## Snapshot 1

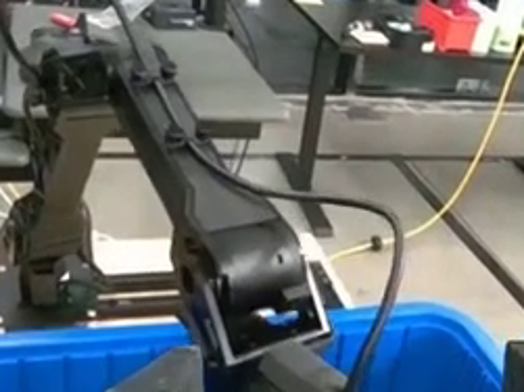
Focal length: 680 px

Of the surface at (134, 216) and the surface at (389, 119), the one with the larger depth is the surface at (389, 119).
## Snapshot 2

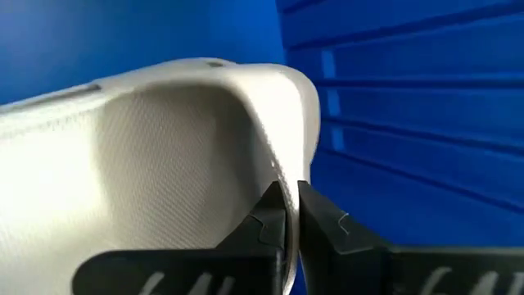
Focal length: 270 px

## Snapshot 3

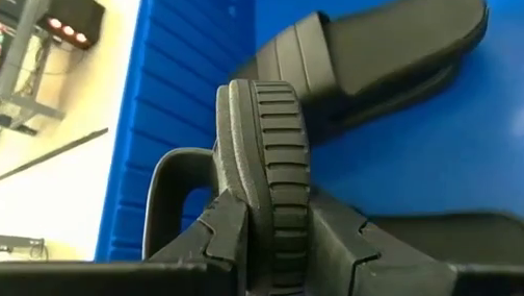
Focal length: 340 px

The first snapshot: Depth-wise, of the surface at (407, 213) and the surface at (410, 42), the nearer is the surface at (410, 42).
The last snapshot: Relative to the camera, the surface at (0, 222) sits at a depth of 10 feet.
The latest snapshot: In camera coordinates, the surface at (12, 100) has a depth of 9 feet.
